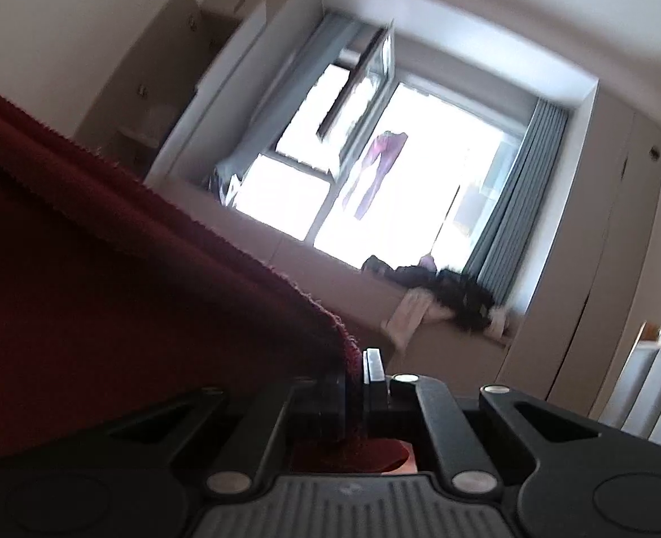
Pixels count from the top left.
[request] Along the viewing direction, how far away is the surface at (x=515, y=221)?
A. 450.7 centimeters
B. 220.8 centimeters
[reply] B.
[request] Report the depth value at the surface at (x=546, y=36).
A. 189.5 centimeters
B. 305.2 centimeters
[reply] A.
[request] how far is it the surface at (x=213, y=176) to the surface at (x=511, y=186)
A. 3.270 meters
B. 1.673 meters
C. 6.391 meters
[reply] B.
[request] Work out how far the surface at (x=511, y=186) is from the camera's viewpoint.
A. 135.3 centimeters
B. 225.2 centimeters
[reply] B.
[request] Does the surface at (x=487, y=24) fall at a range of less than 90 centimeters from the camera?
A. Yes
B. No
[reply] B.
